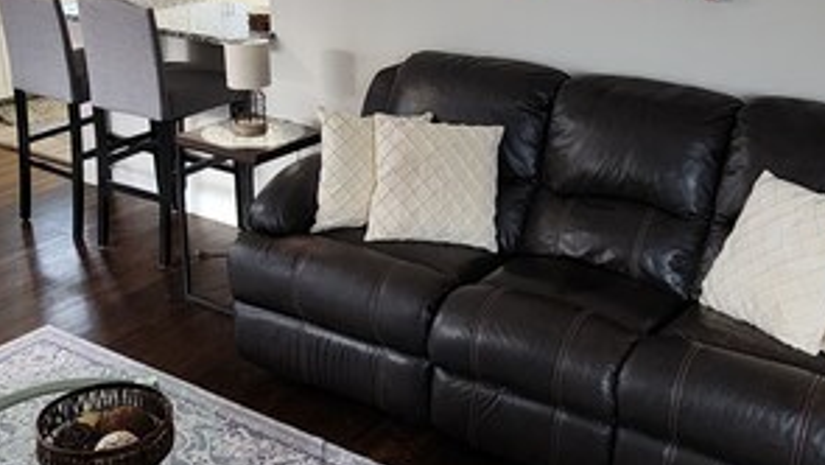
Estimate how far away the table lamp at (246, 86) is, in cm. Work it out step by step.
Opposite edges: (247, 38), (247, 137)
Actual size ≈ 36.7 cm
Size in the image = 137 - 38 = 99 px
Focal length ≈ 960 px
Depth = focal length * actual size / size in the image = 960 * 36.7 / 99 = 355.9 cm
